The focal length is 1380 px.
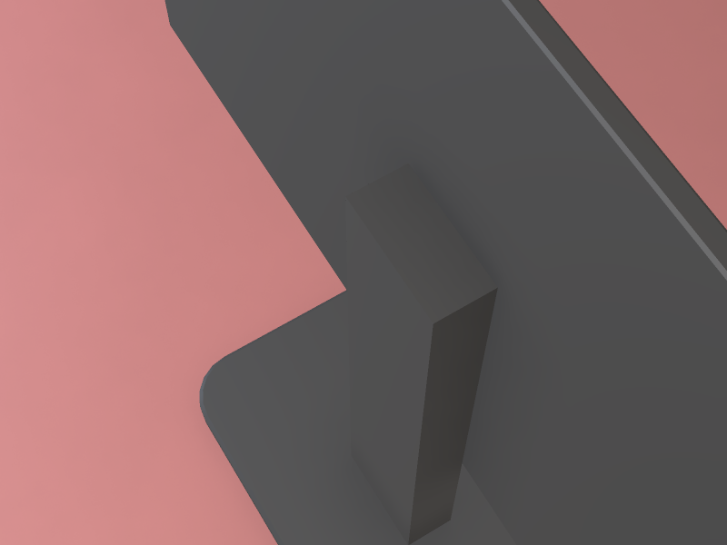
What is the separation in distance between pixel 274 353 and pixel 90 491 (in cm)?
11.9

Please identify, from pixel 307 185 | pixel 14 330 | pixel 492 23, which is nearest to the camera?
pixel 492 23

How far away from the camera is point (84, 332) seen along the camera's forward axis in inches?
29.51

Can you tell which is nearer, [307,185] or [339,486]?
[307,185]

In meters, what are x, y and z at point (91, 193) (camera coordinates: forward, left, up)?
(0.788, 0.155, 0.045)

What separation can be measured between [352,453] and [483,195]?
30.4 centimetres

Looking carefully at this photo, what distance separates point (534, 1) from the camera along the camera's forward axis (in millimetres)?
344

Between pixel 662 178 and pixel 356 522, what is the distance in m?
0.406

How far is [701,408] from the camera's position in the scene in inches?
14.08

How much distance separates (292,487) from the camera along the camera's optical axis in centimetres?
70.1

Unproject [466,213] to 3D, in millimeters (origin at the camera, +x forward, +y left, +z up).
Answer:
(448, -33, 19)

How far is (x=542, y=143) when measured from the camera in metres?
0.366

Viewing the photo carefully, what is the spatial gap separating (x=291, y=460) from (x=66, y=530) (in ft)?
0.389

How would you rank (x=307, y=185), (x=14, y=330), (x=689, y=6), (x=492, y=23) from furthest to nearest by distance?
(x=689, y=6), (x=14, y=330), (x=307, y=185), (x=492, y=23)

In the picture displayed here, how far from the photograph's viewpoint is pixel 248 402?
2.366ft

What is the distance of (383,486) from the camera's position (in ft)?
2.192

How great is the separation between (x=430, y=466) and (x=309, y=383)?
0.151 m

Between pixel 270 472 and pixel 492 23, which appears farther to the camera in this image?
pixel 270 472

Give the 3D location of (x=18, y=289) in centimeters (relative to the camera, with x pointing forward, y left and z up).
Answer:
(76.1, 19.0, -0.9)

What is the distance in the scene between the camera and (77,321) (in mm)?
753

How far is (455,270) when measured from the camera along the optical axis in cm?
45.4

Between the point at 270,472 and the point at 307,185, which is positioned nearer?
the point at 307,185
